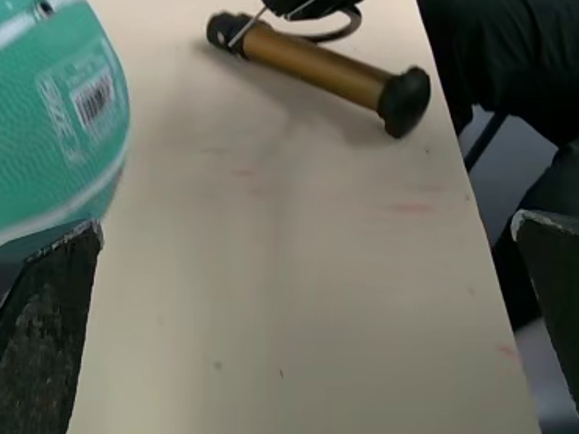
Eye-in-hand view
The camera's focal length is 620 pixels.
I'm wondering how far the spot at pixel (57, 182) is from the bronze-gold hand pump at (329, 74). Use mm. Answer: 251
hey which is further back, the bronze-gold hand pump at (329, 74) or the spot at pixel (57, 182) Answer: bronze-gold hand pump at (329, 74)
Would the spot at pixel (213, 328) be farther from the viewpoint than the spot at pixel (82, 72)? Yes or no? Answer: yes
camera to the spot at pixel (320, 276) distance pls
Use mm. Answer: 311
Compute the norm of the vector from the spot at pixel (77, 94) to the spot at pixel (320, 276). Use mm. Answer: 156
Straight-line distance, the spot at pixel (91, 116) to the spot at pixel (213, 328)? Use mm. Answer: 116
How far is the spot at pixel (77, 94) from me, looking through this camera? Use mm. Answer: 202
